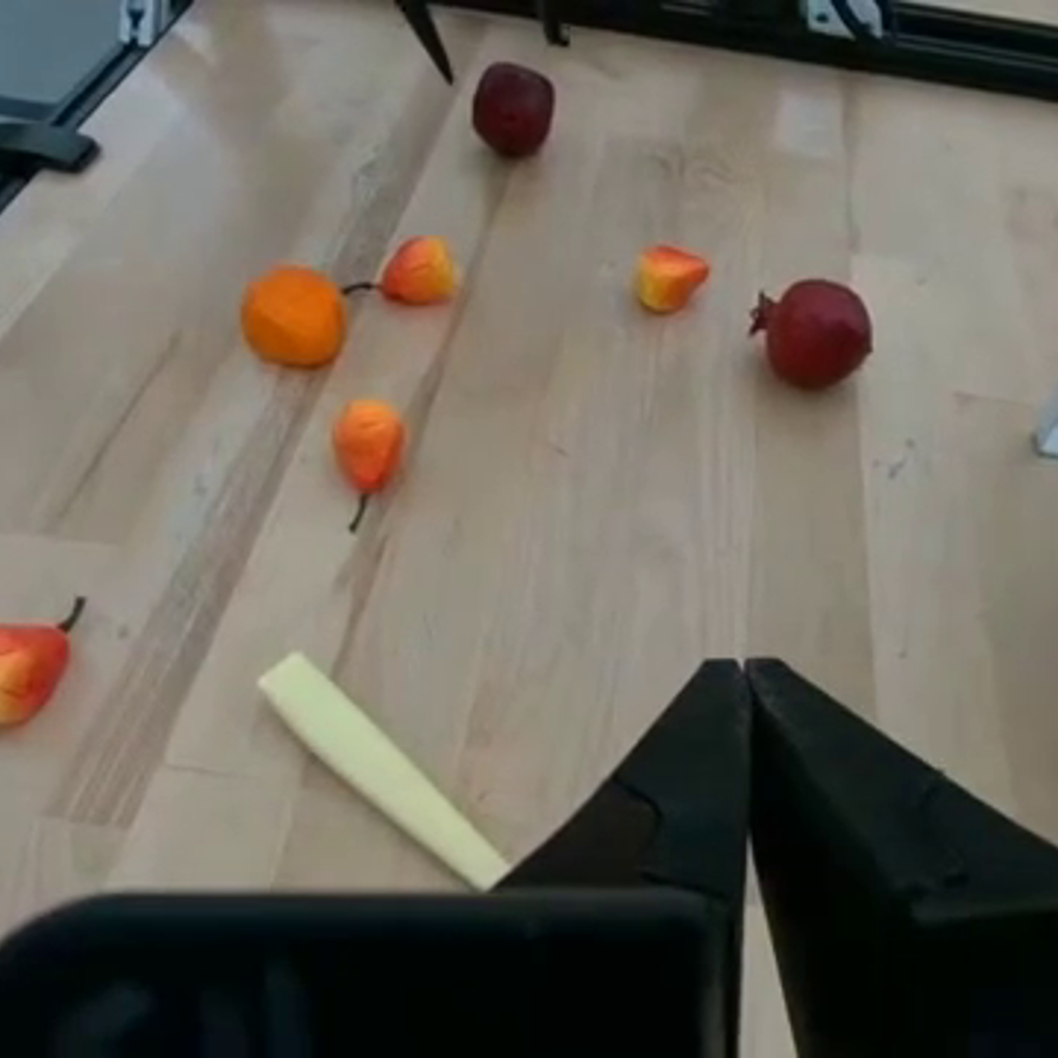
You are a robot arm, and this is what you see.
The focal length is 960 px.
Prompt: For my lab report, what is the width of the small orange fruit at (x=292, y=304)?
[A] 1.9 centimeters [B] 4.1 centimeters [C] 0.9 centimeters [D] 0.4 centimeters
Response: B

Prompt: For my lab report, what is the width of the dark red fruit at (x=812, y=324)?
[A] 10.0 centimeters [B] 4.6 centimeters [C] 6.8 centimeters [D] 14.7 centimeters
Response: B

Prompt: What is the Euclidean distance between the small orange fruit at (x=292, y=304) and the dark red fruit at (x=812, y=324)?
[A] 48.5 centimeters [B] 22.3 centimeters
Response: B

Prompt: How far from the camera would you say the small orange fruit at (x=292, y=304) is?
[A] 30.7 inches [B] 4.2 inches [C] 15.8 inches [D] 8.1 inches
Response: C

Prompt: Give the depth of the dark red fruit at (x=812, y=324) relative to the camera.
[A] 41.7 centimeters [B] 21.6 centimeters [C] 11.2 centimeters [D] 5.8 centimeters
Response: A

